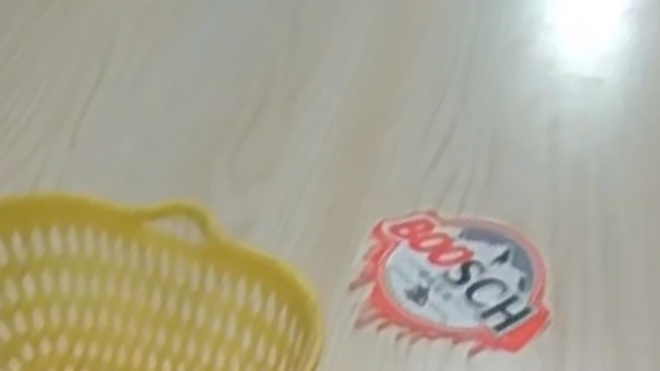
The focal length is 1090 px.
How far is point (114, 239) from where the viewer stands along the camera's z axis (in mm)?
439

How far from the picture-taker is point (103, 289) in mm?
454

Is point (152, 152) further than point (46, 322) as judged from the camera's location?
Yes

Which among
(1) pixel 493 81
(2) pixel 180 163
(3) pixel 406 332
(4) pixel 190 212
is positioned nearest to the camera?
(4) pixel 190 212

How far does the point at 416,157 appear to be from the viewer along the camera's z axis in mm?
609

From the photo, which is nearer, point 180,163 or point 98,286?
point 98,286

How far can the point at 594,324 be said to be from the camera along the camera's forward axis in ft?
1.560

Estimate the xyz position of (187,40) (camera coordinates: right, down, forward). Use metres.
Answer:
(-0.087, -0.090, 0.689)

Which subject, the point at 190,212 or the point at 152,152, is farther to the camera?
the point at 152,152

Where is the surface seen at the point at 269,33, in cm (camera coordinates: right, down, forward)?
(-3.7, -9.4, 69.0)

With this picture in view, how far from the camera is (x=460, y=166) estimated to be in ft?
1.978

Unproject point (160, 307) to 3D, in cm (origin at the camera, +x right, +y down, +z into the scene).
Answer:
(-6.6, 4.8, 44.5)

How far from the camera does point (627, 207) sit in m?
0.541

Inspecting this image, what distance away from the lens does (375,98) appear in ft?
2.145

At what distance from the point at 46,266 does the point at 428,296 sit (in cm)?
16.3

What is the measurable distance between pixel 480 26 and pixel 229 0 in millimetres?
161

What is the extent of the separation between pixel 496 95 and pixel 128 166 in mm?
219

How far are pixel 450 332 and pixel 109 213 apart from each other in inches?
6.03

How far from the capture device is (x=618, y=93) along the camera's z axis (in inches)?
25.34

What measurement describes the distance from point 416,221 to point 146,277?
0.148 meters

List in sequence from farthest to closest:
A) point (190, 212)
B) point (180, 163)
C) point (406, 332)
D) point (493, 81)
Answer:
point (493, 81), point (180, 163), point (406, 332), point (190, 212)

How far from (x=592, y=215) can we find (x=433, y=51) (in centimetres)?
18.3

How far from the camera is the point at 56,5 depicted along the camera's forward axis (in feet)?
2.391
